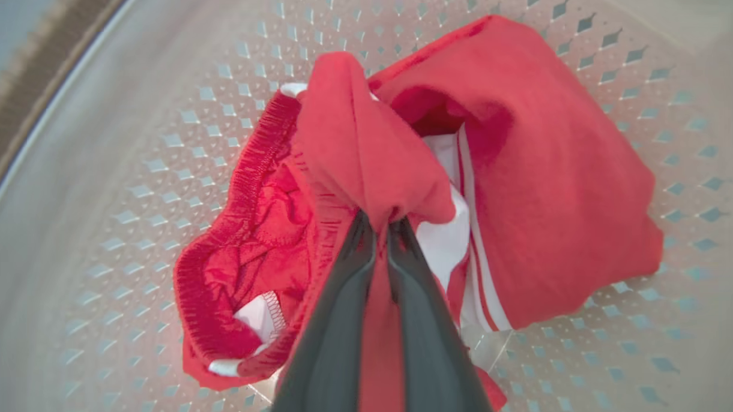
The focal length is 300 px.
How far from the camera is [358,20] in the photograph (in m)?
0.153

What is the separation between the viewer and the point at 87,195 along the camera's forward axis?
14.5cm

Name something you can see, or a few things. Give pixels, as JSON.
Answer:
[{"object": "cream perforated basket", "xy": [138, 143]}]

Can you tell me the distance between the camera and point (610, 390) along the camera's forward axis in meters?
0.133

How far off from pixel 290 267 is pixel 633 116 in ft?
0.652

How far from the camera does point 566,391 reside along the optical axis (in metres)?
0.152

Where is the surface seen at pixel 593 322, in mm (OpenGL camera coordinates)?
(123, -64, -154)

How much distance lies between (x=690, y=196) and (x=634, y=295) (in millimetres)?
54

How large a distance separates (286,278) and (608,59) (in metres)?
0.200

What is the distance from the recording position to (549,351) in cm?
16.8

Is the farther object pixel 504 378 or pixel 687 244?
pixel 504 378

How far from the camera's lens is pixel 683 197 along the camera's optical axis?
12.9cm

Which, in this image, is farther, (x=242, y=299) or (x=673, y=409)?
(x=242, y=299)

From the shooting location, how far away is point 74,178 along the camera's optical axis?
0.145 metres

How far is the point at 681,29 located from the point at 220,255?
0.787ft

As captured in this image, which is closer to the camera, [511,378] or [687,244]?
[687,244]

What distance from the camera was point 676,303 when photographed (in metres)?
0.124

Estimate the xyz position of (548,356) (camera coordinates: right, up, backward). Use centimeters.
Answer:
(10.7, -8.8, -16.8)
